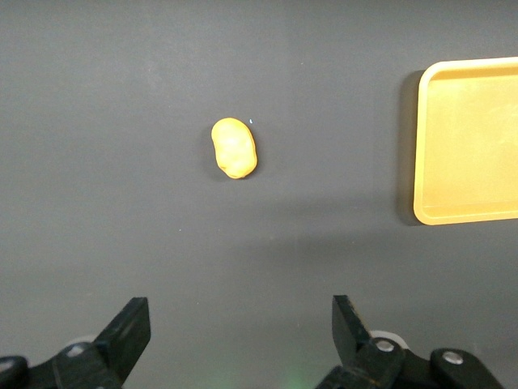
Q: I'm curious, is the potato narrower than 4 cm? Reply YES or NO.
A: NO.
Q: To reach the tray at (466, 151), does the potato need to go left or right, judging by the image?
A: Right.
